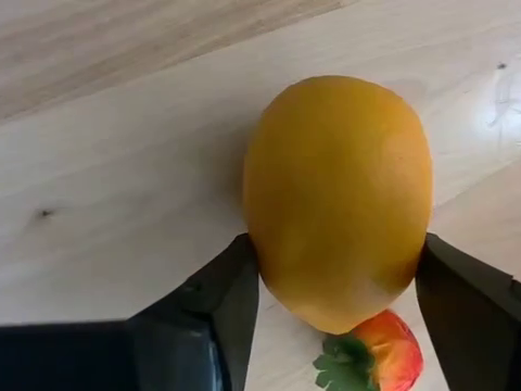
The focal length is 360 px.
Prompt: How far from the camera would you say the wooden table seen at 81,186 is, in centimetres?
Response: Approx. 12 cm.

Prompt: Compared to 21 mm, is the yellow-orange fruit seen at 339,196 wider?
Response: Yep.

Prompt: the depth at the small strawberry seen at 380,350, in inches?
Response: Approx. 5 in.

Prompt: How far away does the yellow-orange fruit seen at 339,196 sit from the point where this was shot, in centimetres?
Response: Approx. 8 cm.

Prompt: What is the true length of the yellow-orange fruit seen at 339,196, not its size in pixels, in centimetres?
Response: Approx. 7 cm.

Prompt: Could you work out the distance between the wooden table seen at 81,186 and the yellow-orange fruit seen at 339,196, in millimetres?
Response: Approx. 89 mm.

